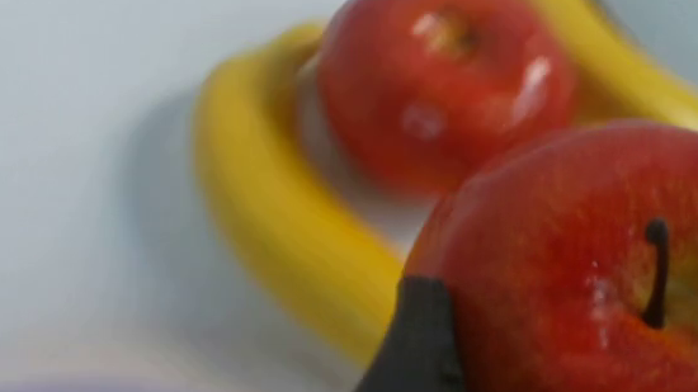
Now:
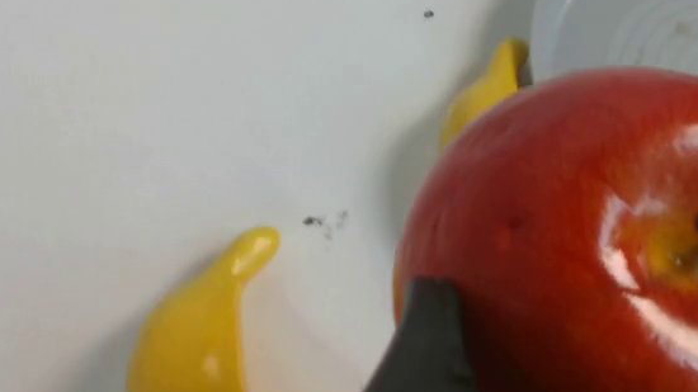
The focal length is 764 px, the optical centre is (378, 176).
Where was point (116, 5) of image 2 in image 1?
out of view
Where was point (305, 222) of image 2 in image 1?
hidden
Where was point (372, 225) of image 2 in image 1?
hidden
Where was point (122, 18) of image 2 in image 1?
out of view
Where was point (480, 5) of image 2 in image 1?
out of view
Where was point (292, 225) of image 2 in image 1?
hidden
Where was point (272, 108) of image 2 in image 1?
out of view
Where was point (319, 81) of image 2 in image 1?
out of view
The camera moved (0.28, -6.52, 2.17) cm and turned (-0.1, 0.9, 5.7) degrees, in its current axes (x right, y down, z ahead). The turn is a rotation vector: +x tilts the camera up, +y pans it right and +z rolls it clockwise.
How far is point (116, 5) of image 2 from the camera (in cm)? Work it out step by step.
Same point in image 1: out of view, so can't triangulate
Estimated depth ≈ 30.0 cm
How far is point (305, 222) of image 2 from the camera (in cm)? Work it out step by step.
Same point in image 1: hidden, so can't triangulate
Estimated depth ≈ 27.3 cm
